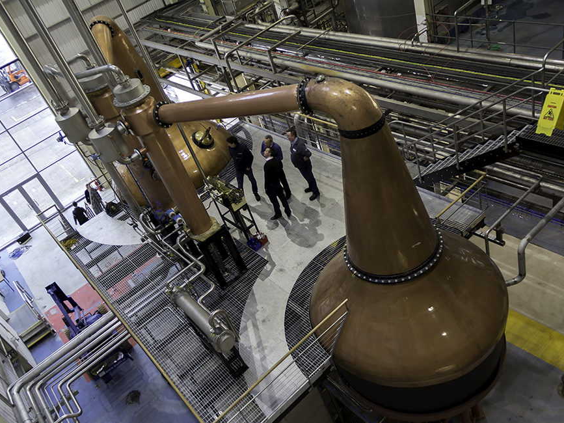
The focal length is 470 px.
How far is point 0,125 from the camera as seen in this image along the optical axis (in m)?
16.0

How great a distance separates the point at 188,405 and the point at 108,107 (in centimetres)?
478

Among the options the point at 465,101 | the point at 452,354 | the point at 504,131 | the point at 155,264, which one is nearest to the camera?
the point at 452,354

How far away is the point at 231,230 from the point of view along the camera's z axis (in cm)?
927

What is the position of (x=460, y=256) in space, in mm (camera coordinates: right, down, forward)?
(2001, 506, 5241)

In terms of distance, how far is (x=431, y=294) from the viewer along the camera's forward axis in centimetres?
487

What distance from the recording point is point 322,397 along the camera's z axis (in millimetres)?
7283

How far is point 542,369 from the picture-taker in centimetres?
759

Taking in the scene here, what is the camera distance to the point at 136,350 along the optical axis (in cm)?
1093

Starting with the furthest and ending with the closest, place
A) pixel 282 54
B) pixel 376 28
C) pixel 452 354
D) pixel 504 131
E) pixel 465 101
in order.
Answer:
pixel 376 28
pixel 282 54
pixel 465 101
pixel 504 131
pixel 452 354

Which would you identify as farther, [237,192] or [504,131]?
[237,192]

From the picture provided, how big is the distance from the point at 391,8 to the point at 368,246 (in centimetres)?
1006

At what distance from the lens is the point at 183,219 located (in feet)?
25.6

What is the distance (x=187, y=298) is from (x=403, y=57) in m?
6.07

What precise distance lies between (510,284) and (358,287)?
264 cm

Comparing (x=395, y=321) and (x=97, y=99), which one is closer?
(x=395, y=321)

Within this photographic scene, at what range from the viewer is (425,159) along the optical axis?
29.5 ft

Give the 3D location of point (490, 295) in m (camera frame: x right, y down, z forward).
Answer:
(2.30, 0.92, 5.18)

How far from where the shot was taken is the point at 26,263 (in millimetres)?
15338

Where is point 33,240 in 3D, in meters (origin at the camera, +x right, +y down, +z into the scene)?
(-8.73, 1.02, 16.41)

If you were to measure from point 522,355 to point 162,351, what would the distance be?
593 cm

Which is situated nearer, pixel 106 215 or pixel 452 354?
pixel 452 354

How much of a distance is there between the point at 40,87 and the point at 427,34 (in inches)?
472
